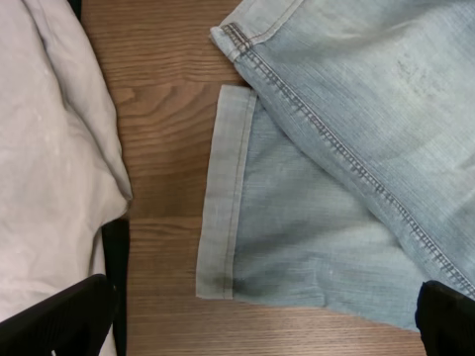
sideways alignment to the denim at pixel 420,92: right by 143 mm
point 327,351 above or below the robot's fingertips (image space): below
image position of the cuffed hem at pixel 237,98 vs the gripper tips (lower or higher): higher
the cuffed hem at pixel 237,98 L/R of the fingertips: left
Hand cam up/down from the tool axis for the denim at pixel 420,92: up
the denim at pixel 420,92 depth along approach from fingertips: 231 mm
